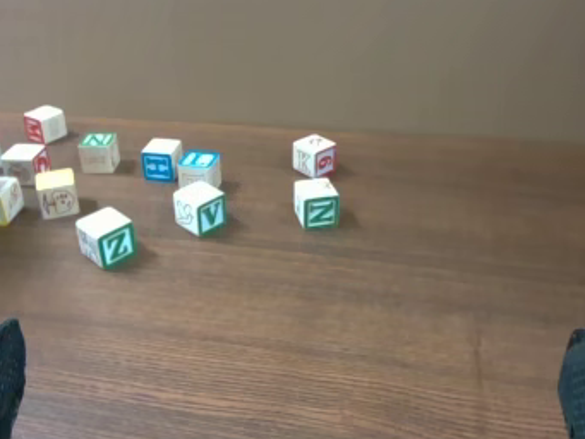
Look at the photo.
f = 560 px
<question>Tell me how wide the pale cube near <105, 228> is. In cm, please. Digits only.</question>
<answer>4.4</answer>
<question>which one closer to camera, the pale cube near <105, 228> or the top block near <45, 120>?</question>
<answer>pale cube</answer>
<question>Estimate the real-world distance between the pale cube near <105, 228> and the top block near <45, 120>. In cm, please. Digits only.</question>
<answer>24.4</answer>
